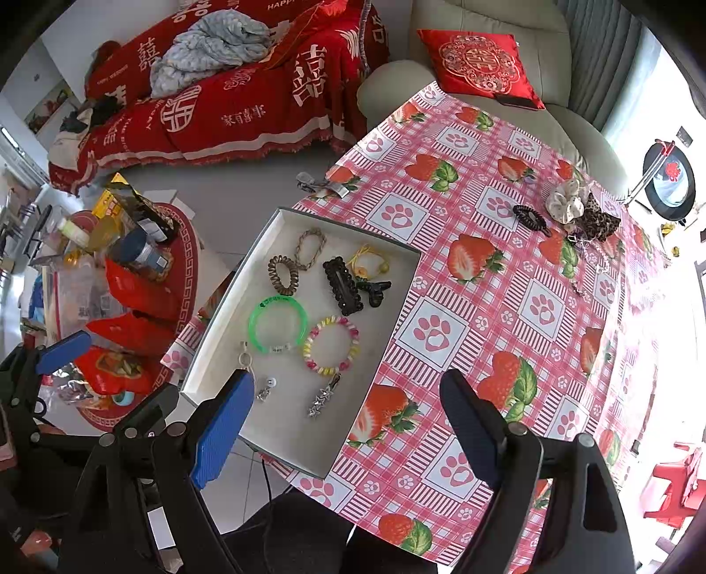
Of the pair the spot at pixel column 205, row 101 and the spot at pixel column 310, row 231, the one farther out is the spot at pixel column 205, row 101.
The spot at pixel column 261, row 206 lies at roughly 108.4 centimetres from the camera.
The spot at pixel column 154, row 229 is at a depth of 59.0 centimetres.
